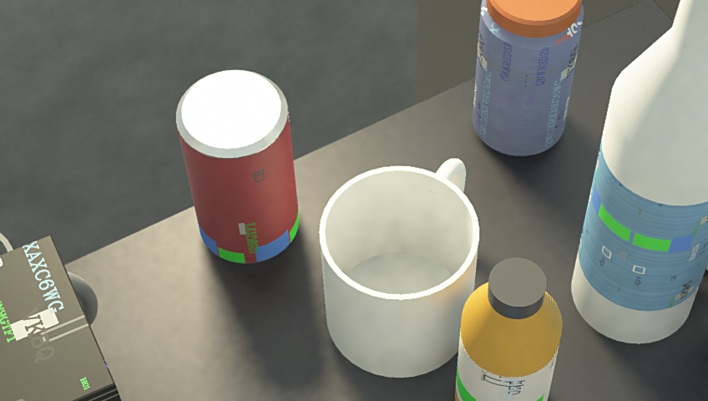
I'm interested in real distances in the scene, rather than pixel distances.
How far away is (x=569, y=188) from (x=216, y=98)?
25.4 cm

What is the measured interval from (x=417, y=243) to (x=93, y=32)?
0.50 meters

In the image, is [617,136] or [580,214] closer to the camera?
[617,136]

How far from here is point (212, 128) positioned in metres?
0.77

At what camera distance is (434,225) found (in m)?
0.82

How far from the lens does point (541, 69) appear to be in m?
0.83

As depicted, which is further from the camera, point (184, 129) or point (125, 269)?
point (125, 269)

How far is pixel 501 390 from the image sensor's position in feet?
2.42

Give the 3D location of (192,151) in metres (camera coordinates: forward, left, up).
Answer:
(0.773, 0.094, 0.028)

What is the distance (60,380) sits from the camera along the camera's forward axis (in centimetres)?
64.9

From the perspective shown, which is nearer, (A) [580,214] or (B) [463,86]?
(A) [580,214]

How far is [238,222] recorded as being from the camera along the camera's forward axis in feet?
2.69

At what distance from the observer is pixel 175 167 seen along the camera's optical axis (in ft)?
4.71

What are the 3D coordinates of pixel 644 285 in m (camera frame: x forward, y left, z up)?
(0.767, -0.167, -0.049)

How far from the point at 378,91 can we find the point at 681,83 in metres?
0.89

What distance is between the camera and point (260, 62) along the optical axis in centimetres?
137.5

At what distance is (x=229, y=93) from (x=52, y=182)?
0.61 meters

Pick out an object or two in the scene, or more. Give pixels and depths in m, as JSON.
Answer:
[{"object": "mug", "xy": [399, 256], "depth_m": 0.858}, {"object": "can", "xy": [240, 164], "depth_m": 0.771}]
